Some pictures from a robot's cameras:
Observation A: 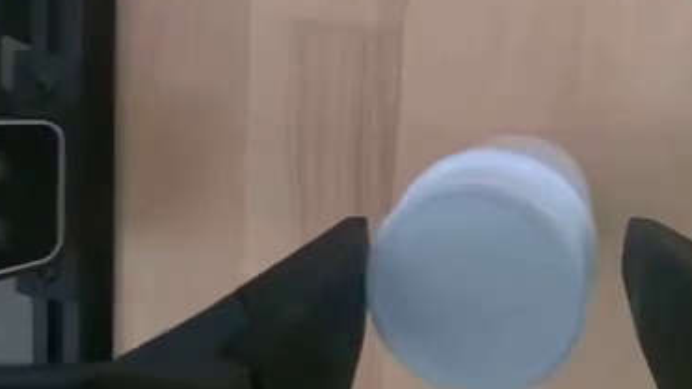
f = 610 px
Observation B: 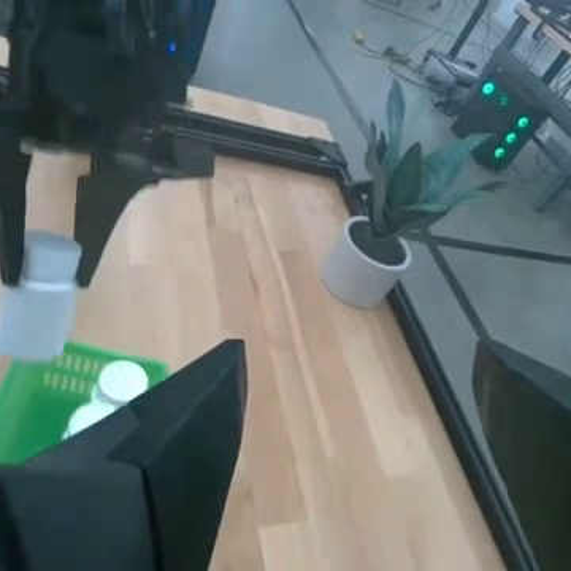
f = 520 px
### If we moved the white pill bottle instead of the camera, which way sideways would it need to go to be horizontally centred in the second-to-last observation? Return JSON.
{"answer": "left"}

